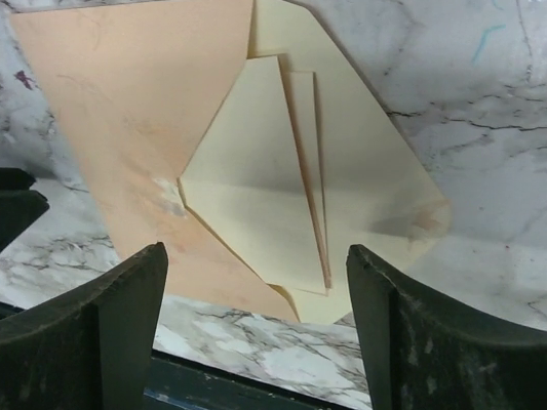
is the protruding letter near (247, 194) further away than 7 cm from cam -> yes
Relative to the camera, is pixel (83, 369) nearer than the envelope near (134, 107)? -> yes
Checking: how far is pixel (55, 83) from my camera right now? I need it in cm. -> 17.9 cm
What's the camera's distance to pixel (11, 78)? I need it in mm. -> 187 mm
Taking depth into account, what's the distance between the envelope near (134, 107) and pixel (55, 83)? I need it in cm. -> 4.3 cm
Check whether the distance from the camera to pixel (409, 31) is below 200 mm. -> yes
